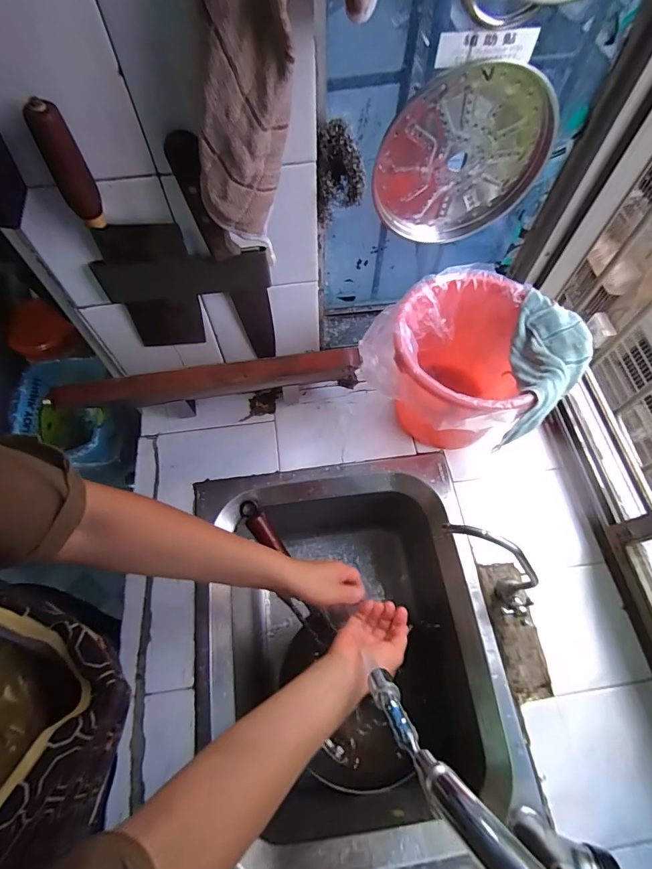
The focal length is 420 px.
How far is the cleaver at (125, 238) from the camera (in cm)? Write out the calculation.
Endpoints: (45, 99), (181, 344)
Real size ≈ 30.9 cm
Apparent size = sqrt((181 - 45)^2 + (344 - 99)^2) = 280 px
Distance = focal length * real size / apparent size = 420 * 30.9 / 280 = 46.4 cm
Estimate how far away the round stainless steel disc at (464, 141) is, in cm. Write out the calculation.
Endpoints: (377, 152), (550, 152)
Real size ≈ 23.1 cm
Apparent size = 550 - 377 = 173 px
Distance = focal length * real size / apparent size = 420 * 23.1 / 173 = 56.1 cm
